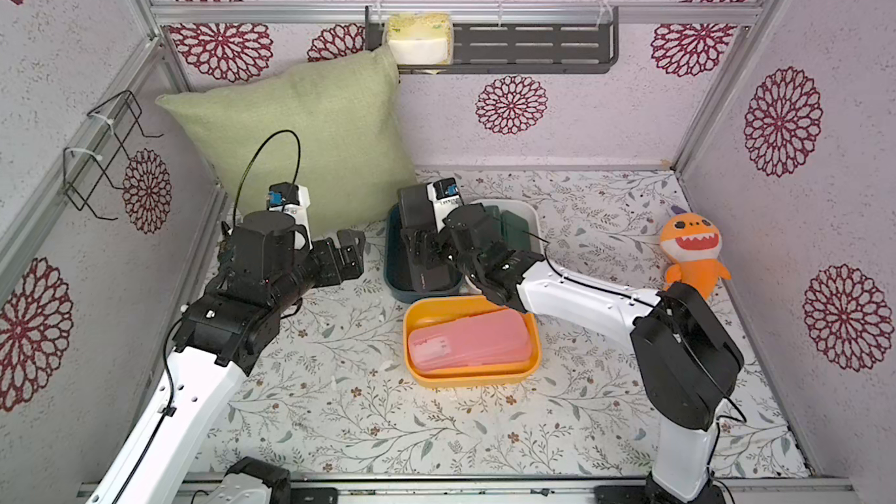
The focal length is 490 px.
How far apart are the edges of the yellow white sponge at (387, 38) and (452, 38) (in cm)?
12.2
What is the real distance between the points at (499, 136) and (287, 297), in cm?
79.4
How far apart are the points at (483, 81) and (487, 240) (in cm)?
53.8
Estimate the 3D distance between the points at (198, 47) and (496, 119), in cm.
68.0
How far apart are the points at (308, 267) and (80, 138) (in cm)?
46.3
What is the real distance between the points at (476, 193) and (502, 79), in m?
0.274
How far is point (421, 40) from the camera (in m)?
0.919
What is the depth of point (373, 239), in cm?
110.6
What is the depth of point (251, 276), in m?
0.524
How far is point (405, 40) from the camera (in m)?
0.923
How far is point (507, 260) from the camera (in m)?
0.698
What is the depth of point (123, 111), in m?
0.841
